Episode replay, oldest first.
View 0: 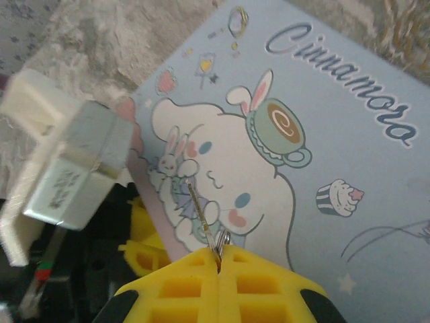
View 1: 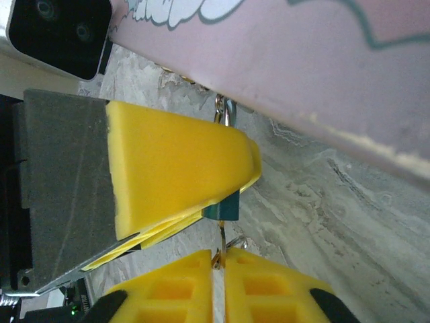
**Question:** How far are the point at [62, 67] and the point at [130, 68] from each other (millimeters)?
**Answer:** 285

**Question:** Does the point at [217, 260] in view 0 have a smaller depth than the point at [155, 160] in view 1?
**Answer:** no

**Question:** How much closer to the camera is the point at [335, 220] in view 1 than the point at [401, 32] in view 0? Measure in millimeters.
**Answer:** 74

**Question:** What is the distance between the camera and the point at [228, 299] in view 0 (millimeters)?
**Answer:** 61

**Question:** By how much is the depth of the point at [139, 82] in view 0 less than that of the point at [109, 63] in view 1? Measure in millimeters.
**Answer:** 178

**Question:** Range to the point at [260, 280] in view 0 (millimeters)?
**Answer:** 72

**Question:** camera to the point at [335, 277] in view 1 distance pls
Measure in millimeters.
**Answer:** 95

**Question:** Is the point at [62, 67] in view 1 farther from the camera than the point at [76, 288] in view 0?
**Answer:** no

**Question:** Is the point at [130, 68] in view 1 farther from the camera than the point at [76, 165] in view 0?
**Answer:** yes

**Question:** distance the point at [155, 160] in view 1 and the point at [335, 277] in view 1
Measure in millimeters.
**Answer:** 80

